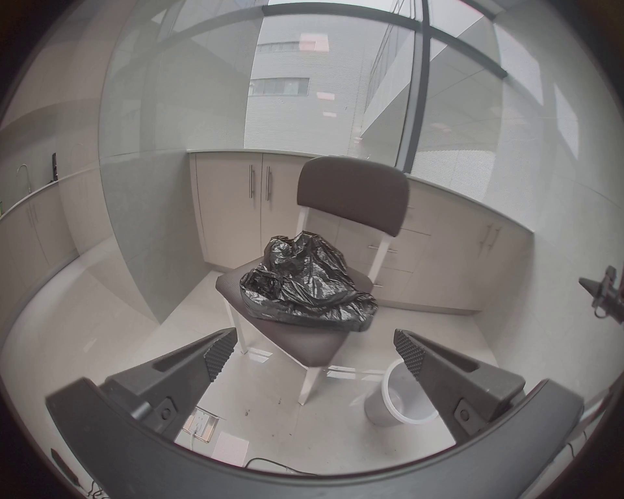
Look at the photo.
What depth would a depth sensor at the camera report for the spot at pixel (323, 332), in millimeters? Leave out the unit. 340
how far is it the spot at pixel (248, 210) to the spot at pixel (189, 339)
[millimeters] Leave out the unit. 701
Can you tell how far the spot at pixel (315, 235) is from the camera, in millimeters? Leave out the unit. 555
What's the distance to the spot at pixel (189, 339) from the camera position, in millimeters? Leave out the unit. 647
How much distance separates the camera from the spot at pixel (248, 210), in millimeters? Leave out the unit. 771
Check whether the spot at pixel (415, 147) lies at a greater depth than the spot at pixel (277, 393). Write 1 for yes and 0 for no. 1
